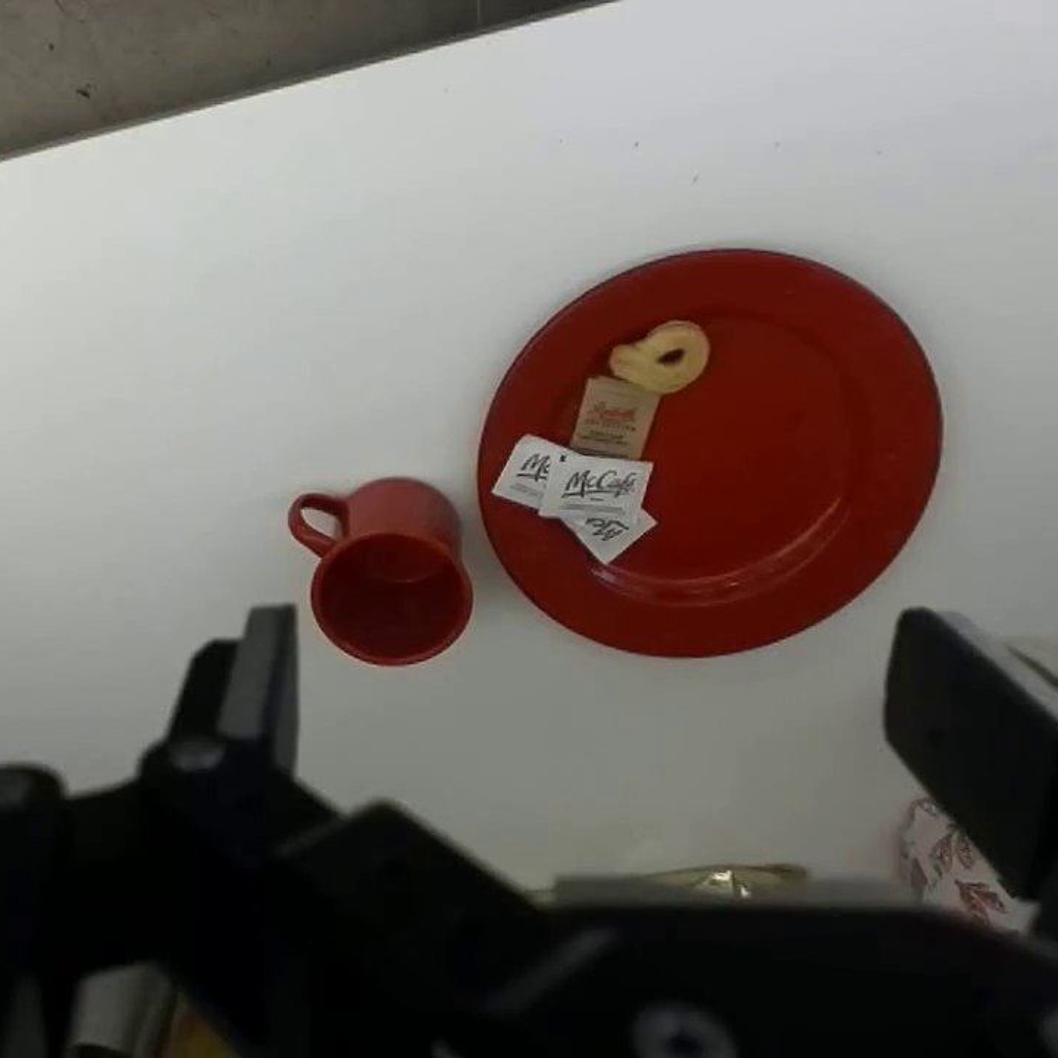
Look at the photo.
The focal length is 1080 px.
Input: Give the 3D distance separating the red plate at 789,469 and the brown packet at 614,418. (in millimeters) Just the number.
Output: 109
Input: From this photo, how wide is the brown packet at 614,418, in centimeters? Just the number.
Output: 4.3
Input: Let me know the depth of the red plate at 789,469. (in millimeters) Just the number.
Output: 633
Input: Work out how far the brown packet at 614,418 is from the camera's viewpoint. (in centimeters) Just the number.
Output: 62.3
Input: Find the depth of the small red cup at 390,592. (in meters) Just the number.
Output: 0.682
